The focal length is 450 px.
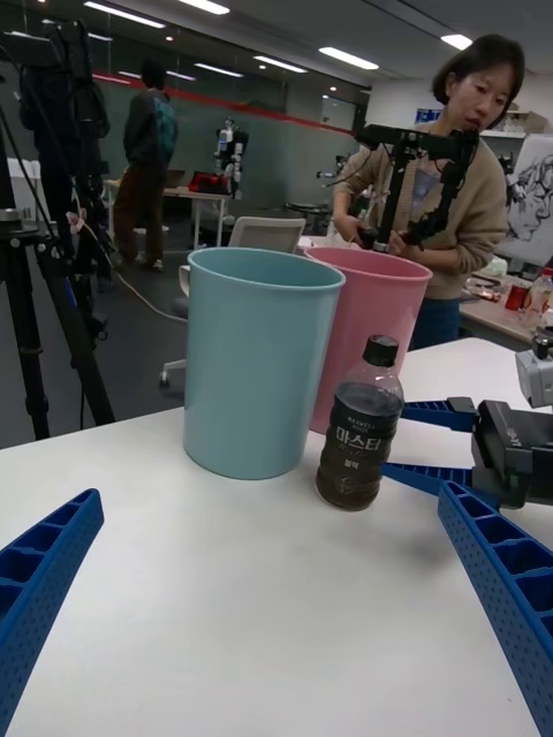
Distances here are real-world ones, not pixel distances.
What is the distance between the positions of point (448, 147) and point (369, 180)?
15.51 inches

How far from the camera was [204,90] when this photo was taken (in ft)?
16.447

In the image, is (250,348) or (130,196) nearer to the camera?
(250,348)

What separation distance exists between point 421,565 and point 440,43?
5.804m

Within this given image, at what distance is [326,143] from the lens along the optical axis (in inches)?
225.92

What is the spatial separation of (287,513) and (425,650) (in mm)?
157

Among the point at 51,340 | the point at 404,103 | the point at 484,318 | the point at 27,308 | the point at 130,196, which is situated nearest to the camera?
the point at 27,308

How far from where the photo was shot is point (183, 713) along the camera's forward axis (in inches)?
10.32

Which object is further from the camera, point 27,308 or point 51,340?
point 51,340

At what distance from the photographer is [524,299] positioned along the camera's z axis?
1.670 meters

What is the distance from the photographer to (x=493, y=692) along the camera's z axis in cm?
30.7

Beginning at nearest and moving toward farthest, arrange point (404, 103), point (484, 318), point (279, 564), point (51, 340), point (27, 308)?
point (279, 564) < point (27, 308) < point (484, 318) < point (51, 340) < point (404, 103)

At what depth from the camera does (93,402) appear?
790mm

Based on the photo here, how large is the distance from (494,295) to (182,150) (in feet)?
13.999

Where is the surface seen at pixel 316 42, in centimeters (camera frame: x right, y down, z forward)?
(45.8, -363.6, 495.4)

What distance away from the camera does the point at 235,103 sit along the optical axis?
5.183 m

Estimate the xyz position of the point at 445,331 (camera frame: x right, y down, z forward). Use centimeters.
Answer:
(52.9, -12.4, 140.2)

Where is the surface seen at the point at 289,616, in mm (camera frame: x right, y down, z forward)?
(11, 180, 330)

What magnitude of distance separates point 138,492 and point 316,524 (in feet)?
0.551

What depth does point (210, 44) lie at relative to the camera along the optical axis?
4850 mm

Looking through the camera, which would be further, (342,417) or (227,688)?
(342,417)

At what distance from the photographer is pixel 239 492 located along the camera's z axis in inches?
17.47

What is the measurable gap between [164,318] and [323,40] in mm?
3893
